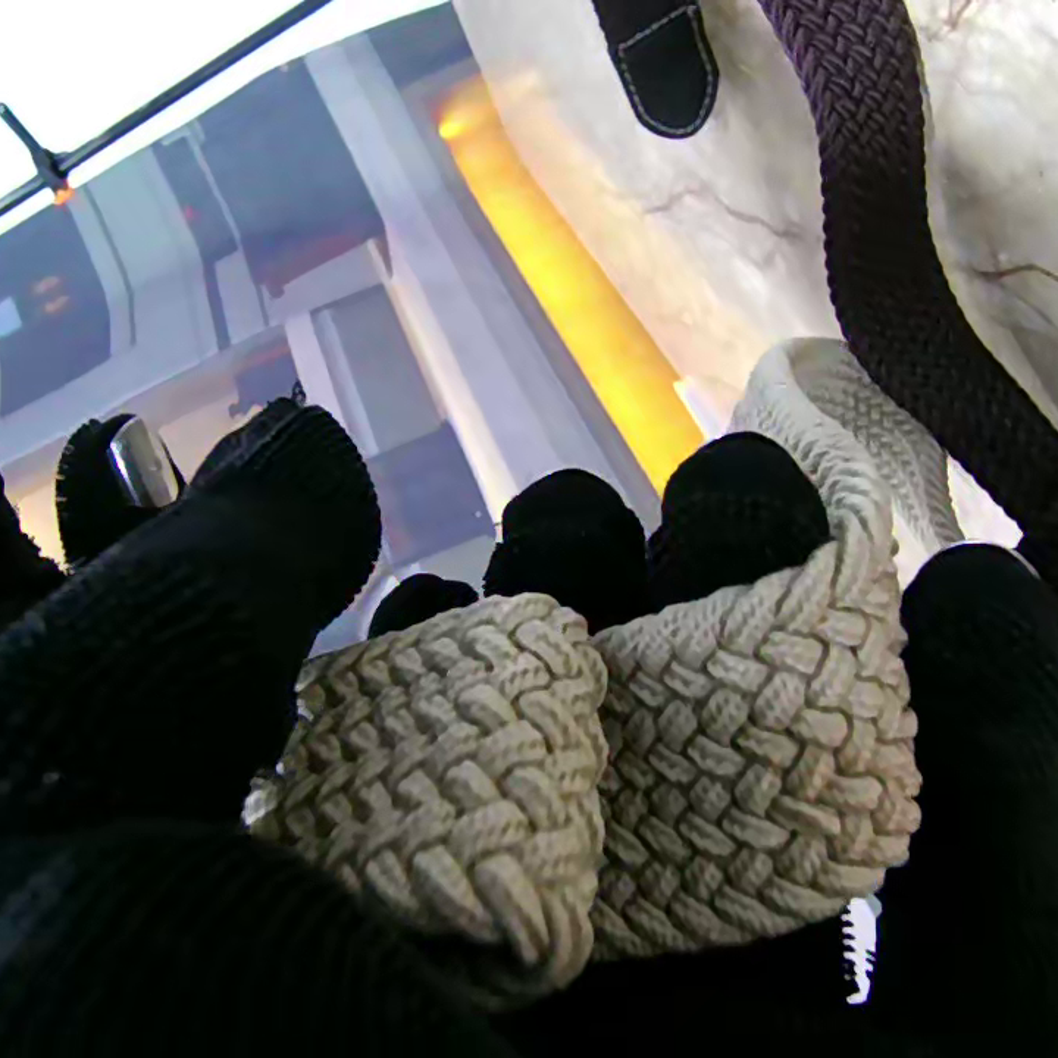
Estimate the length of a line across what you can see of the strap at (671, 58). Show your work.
Actual span ≈ 3.2 cm
Edge pixels: (618, 76), (709, 46)
Span in pixels = √((709 - 618)² + (76 - 46)²) = 96 px
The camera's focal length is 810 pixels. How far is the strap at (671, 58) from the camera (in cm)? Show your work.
Depth = focal length · actual span / span in pixels = 810 · 3.2 / 96 = 27.0 cm
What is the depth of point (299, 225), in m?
0.806
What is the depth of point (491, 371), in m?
0.650
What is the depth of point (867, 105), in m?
0.177
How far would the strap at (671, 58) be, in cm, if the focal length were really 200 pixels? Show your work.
Depth = focal length · actual span / span in pixels = 200 · 3.2 / 96 = 6.7 cm
